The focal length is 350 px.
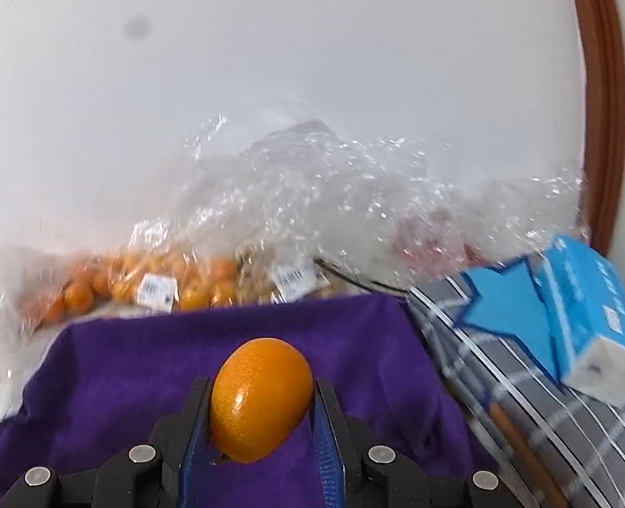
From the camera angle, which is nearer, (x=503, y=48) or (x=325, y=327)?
(x=325, y=327)

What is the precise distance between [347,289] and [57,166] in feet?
1.417

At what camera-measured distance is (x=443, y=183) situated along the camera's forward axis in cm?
40.5

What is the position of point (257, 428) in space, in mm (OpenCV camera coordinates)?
(-16, 52, 95)

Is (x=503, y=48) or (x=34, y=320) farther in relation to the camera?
(x=503, y=48)

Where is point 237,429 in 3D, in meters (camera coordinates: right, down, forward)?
(-0.022, 0.052, 0.093)

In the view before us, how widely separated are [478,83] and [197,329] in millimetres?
455

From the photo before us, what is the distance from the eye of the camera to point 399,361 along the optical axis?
25.3 centimetres

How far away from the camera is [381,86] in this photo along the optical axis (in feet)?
1.295

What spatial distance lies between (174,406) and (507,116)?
52.7 centimetres

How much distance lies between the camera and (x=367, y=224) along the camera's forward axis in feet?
1.330

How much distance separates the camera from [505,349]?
230 mm

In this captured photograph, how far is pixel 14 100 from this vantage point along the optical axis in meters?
0.342

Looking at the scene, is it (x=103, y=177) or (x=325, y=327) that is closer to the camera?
(x=325, y=327)

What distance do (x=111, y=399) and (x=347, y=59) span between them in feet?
1.453

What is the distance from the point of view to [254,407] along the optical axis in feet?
0.318

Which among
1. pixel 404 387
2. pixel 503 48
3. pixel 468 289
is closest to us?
pixel 404 387

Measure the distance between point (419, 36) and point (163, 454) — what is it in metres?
0.474

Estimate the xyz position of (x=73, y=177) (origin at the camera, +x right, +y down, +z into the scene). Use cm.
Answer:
(-33.1, -12.1, 40.6)

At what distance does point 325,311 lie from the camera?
312 millimetres

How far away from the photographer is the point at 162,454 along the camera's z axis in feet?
0.216

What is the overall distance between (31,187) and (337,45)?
1.568 feet

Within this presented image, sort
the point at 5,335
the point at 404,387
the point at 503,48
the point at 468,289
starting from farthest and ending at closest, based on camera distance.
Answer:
the point at 503,48
the point at 5,335
the point at 468,289
the point at 404,387
